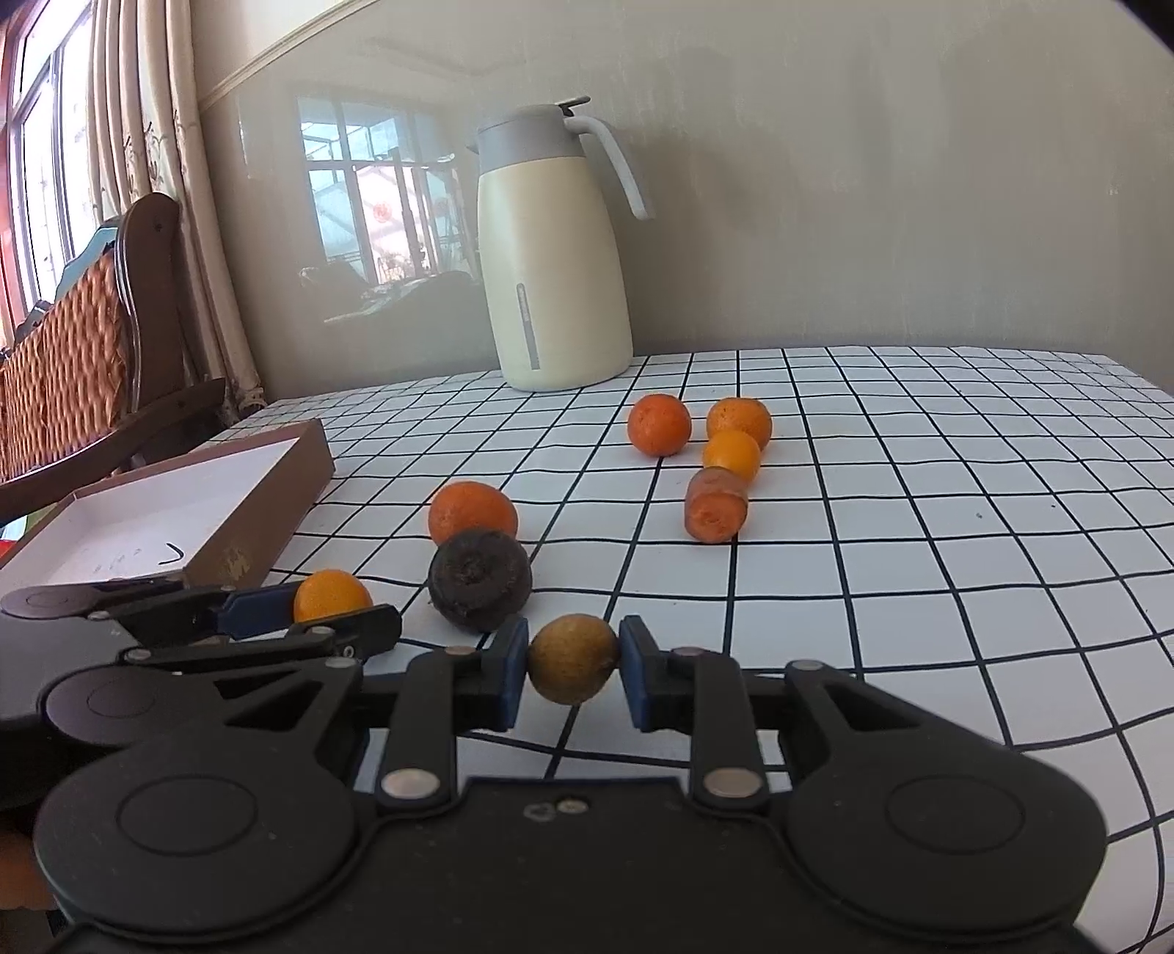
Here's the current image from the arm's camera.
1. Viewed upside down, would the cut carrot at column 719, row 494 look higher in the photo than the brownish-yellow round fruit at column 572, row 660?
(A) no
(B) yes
(A)
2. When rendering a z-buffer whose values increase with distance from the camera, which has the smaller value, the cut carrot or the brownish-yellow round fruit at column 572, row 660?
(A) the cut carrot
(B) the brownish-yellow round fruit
(B)
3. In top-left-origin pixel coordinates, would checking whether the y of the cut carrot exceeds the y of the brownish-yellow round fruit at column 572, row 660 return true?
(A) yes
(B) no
(B)
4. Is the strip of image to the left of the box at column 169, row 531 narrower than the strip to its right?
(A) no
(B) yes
(B)
